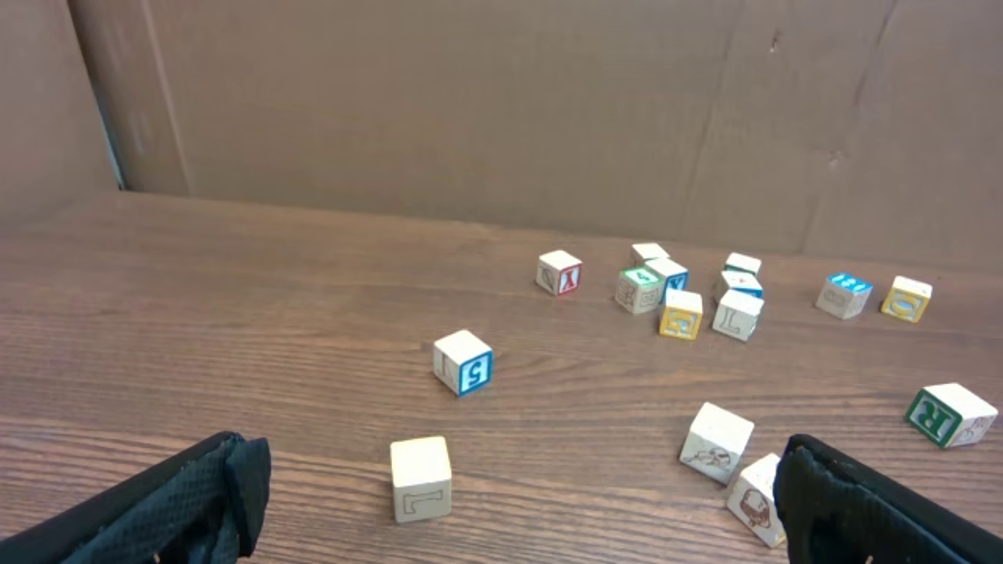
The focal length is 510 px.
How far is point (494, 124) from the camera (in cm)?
59.1
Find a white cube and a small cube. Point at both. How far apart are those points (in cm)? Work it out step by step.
White cube: at (740, 307), depth ≈ 43.2 cm
Small cube: at (952, 415), depth ≈ 33.3 cm
Difference in the image plane ≈ 11.6 cm
Depth difference = 43.2 − 33.3 = 9.9 cm
Distance = √(difference in the image plane² + depth difference²) = √(11.6² + 9.9²) = 15.3 cm
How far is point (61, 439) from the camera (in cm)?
30.5
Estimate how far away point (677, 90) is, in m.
0.55
